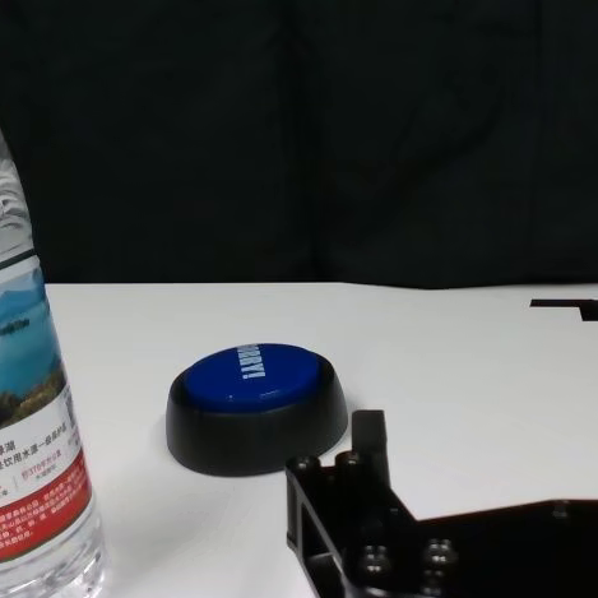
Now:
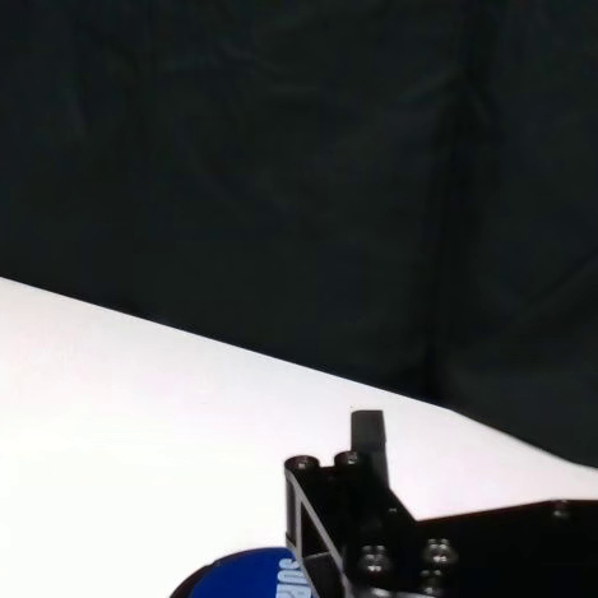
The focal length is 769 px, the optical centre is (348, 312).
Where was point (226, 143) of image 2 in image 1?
[115, 120]
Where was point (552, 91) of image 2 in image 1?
[347, 22]
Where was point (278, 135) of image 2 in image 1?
[155, 104]
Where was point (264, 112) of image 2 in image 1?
[140, 89]
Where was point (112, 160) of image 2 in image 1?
[26, 157]
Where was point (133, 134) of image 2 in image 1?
[38, 132]
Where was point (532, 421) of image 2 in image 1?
[399, 269]
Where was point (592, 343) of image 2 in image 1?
[423, 199]
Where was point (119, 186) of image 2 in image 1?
[36, 178]
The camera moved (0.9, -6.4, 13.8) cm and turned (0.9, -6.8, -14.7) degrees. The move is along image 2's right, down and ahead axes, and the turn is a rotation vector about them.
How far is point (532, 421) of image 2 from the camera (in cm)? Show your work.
Same point in image 1: (399, 269)
Lens distortion: small
Without the rotation = (399, 269) rotated by (-0.9, 6.8, 14.7) degrees = (499, 307)
Shift in y = 307 - 421 = -114 px
Pixels from centre = 307 - 312 = -5 px
Depth = (focal length × move down - pixels from centre × move ahead) / shift = (769 × (-6.4) - (-5) × 13.8) / (-114) = (-4921.6 - (-69)) / (-114) = -4852.6 / (-114) = 42.6 cm
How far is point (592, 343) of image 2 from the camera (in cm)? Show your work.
Same point in image 1: (423, 199)
Lens distortion: small
Without the rotation = (423, 199) rotated by (-0.9, 6.8, 14.7) degrees = (541, 244)
Shift in y = 244 - 343 = -99 px
Pixels from centre = 244 - 312 = -68 px
Depth = (focal length × move down - pixels from centre × move ahead) / shift = (769 × (-6.4) - (-68) × 13.8) / (-99) = (-4921.6 - (-938.4)) / (-99) = -3983.2 / (-99) = 40.2 cm
